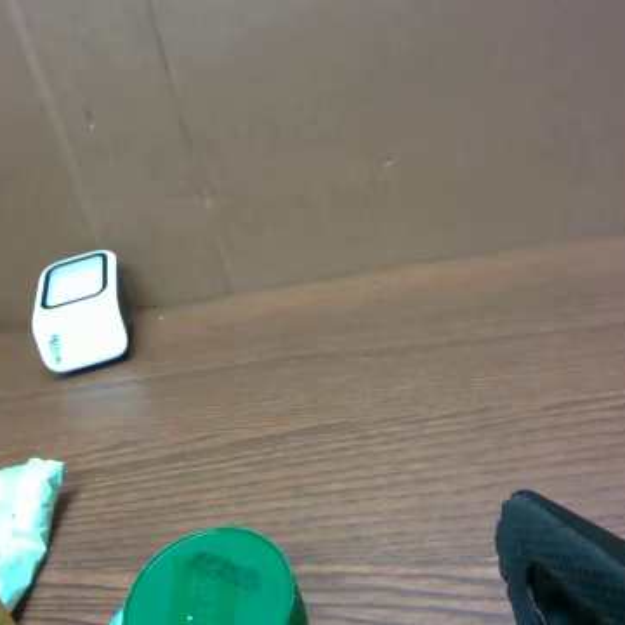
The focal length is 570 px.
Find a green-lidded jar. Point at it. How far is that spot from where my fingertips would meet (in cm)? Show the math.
Where the fingertips would meet: pixel (228, 517), depth ≈ 9.5 cm
Green-lidded jar: pixel (217, 580), depth ≈ 20.9 cm
Ahead = object depth - fingertip depth = 20.9 - 9.5 = 11.4 cm
Right of the fingertips ≈ -0.4 cm
Down from the fingertips ≈ 6.6 cm
Straight-line distance = √(ahead² + right² + down²) = √(11.4² + (-0.4)² + 6.6²) = 13.2 cm
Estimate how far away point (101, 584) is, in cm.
32.8
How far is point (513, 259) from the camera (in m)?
0.558
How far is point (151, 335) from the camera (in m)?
0.619
